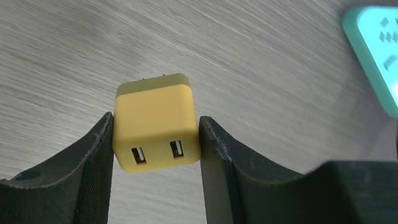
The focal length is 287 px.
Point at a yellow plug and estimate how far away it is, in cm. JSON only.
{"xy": [155, 130], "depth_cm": 12.8}
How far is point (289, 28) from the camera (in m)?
0.289
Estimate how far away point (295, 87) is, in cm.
31.2
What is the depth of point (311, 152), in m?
0.346
